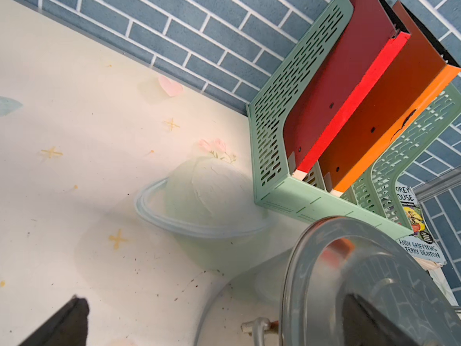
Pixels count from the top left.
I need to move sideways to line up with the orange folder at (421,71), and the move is 25.4 cm to the right.
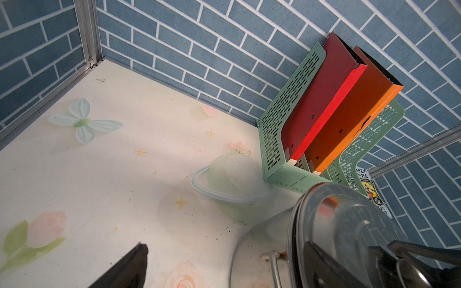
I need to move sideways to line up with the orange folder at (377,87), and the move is 27.9 cm to the right.
